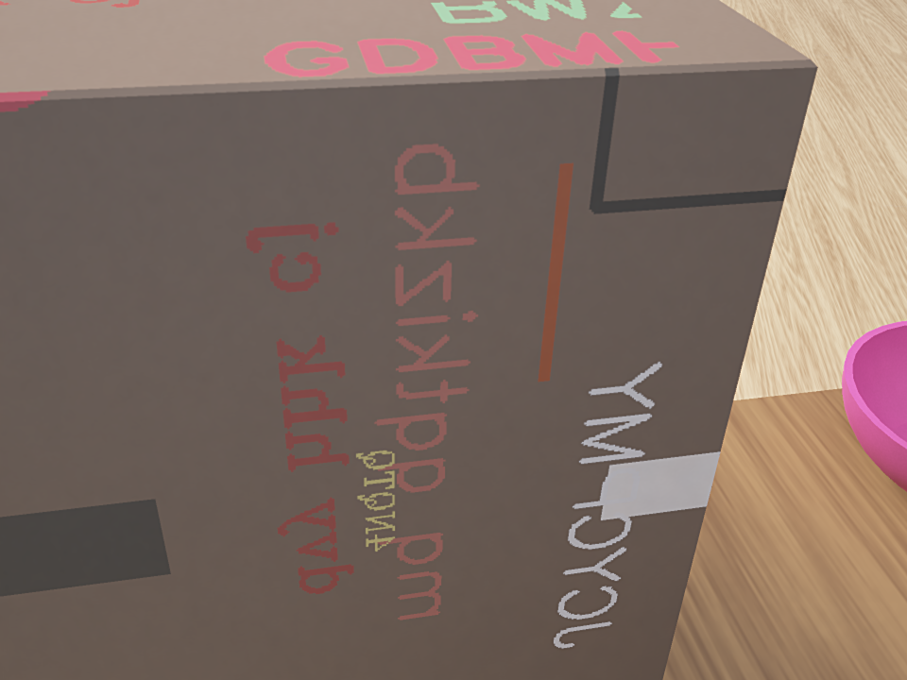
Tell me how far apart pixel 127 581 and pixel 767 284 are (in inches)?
15.40

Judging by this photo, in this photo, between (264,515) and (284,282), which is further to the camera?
(264,515)

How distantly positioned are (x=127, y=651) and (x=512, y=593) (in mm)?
69

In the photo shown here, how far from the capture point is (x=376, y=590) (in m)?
0.17

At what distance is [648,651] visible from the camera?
0.19m

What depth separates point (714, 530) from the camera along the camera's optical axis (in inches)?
13.15

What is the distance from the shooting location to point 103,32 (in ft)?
0.41

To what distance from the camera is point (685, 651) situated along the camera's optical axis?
0.29 meters

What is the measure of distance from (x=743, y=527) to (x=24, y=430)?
26.6 centimetres

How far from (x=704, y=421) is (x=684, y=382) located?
0.01 meters

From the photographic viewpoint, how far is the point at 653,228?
13.5 cm

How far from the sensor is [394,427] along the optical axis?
0.480 feet

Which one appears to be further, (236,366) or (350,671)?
(350,671)

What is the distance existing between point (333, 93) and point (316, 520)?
2.83 inches

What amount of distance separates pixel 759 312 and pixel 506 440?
333 millimetres

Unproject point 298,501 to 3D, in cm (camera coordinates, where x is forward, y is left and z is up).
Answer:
(15.1, 2.5, -2.6)

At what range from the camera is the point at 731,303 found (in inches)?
5.74

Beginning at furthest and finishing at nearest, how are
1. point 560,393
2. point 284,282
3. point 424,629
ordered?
point 424,629 > point 560,393 > point 284,282

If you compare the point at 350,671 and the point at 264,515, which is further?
the point at 350,671

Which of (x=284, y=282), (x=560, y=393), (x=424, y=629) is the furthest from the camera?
(x=424, y=629)

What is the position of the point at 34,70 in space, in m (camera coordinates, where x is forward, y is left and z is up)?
(0.114, 0.050, 0.032)

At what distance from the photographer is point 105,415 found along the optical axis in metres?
0.13

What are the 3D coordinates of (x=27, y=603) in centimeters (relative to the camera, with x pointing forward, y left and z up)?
(15.2, 6.8, -4.2)
